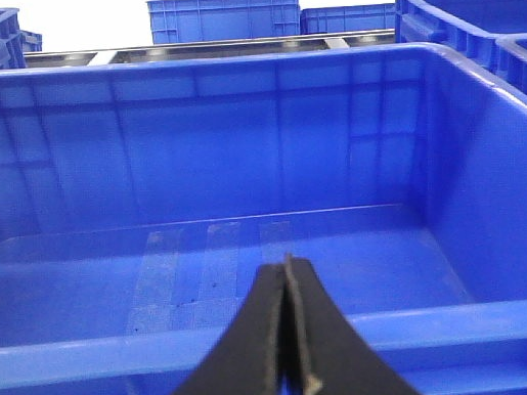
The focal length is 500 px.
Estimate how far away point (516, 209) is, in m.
0.304
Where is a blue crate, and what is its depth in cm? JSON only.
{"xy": [250, 15], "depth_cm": 126.0}
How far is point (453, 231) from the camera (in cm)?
39.0
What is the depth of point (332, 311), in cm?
9.0
